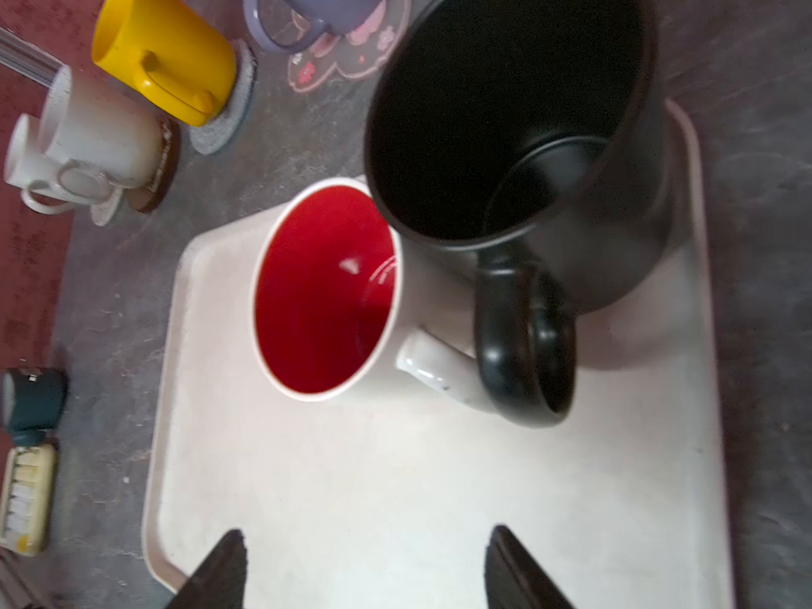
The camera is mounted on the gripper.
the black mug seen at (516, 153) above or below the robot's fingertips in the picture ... Above.
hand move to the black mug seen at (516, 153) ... 7.0 centimeters to the right; 6.9 centimeters up; 13.9 centimeters forward.
